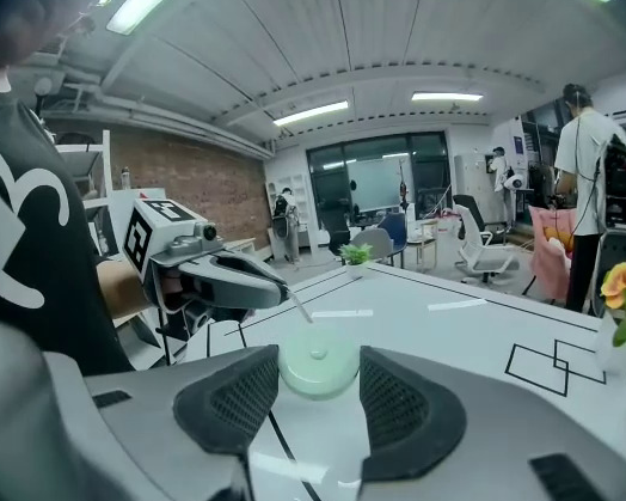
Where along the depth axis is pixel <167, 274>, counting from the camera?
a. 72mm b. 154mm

b

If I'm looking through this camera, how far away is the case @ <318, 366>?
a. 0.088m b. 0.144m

a

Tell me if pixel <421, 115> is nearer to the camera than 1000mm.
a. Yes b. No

b

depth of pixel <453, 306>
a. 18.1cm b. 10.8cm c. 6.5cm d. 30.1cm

d

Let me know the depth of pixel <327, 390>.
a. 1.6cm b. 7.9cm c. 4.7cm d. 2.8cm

b

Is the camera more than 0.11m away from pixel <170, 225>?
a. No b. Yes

b

